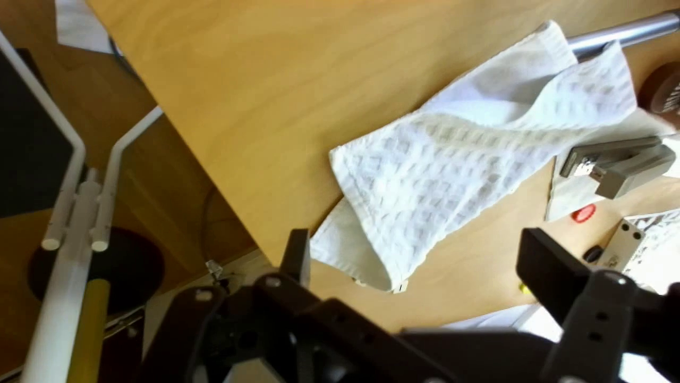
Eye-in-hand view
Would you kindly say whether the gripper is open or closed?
The gripper is open, with its two fingers spread wide apart.
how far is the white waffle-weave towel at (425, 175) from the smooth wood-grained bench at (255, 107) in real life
7.0 inches
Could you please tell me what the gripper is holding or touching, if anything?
The gripper does not appear to be holding anything.
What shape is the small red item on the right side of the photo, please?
Round, like a disc
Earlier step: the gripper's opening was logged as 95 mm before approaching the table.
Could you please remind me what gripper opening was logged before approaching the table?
95 mm
